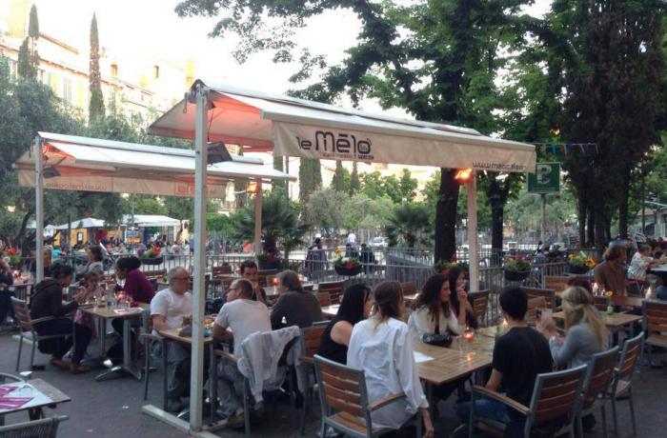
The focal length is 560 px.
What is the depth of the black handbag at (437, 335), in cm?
507.8
